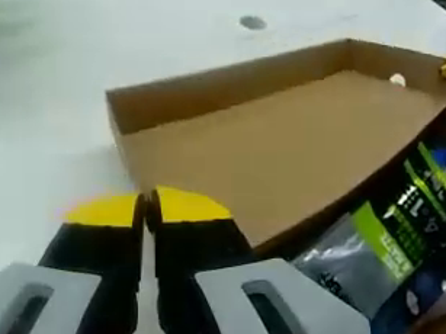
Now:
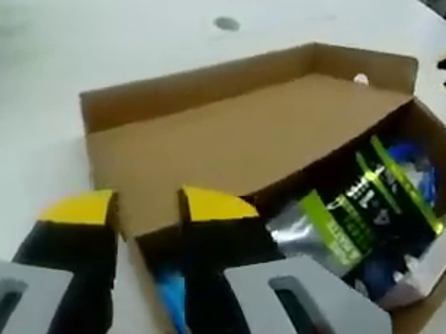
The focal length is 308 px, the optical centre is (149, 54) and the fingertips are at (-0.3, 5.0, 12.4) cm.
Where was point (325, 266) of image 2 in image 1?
[378, 280]
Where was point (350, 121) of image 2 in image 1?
[398, 125]
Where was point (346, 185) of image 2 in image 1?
[396, 193]
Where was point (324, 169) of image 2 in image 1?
[375, 178]
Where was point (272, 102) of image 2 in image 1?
[311, 104]
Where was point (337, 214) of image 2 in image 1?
[389, 225]
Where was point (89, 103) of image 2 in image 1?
[116, 102]
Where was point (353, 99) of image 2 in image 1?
[391, 100]
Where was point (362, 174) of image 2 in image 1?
[411, 182]
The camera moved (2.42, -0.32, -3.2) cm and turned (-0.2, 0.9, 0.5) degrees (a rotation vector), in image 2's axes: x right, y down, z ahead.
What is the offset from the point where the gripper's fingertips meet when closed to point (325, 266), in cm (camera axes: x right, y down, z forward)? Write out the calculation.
In image 1: (378, 280)
Lens distortion: too large to triangulate
Depth by eye ≈ 15.1 cm
Right of the camera ≈ 12.5 cm
Down from the camera ≈ 14.9 cm
Offset = (right, down, depth) - fingertips = (12.5, 14.9, 15.1) - (-0.3, 5.0, 12.4) = (12.8, 9.9, 2.7) cm
If I closed now, would that point be between the fingertips? no
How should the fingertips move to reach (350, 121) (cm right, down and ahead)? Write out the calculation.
In image 1: (398, 125)
Lens distortion: too large to triangulate
Depth by eye ≈ 21.4 cm
Right of the camera ≈ 17.0 cm
Down from the camera ≈ 5.6 cm
Offset = (right, down, depth) - fingertips = (17.0, 5.6, 21.4) - (-0.3, 5.0, 12.4) = (17.3, 0.6, 9.0) cm
If I closed now, would that point be between the fingertips? no
